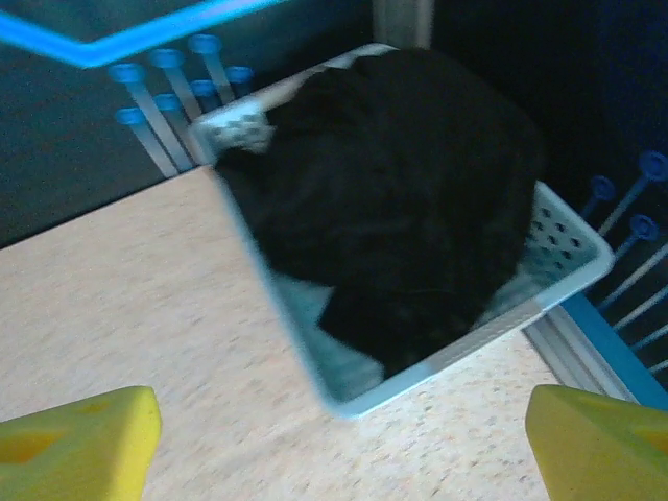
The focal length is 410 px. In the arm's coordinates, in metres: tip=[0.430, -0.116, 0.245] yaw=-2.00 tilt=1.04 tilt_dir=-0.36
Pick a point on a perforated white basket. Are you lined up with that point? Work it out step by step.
Perforated white basket: pixel (467, 343)
Where the gripper would land if it went straight down: (379, 480)
Offset right in the picture ≈ 0.060 m
Offset up in the picture ≈ 0.066 m
Picture right, in the arm's axes = (cos(yaw), sin(yaw)) = (cos(-2.00), sin(-2.00)) = (-0.416, -0.909)
Picture up, in the arm's axes = (-sin(yaw), cos(yaw)) = (0.909, -0.416)
Move = offset right × picture right + offset up × picture up = 0.060 × (-0.416, -0.909) + 0.066 × (0.909, -0.416) = (0.035, -0.082) m
Target = tip + move = (0.430, -0.116) + (0.035, -0.082) = (0.465, -0.198) m
Length of the move = √(0.035² + (-0.082)²) = 0.089 m
Lined up (within 0.02 m)? 0.089 ≥ 0.02, so no
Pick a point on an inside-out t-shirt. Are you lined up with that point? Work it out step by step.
Inside-out t-shirt: pixel (396, 198)
Where the gripper would land if it went straight down: (379, 480)
Offset right in the picture ≈ 0.027 m
Offset up in the picture ≈ 0.187 m
Picture right, in the arm's axes = (cos(yaw), sin(yaw)) = (cos(-2.00), sin(-2.00)) = (-0.416, -0.909)
Picture up, in the arm's axes = (-sin(yaw), cos(yaw)) = (0.909, -0.416)
Move = offset right × picture right + offset up × picture up = 0.027 × (-0.416, -0.909) + 0.187 × (0.909, -0.416) = (0.159, -0.102) m
Target = tip + move = (0.430, -0.116) + (0.159, -0.102) = (0.589, -0.218) m
Length of the move = √(0.159² + (-0.102)²) = 0.189 m
Lined up (within 0.02 m)? 0.189 ≥ 0.02, so no
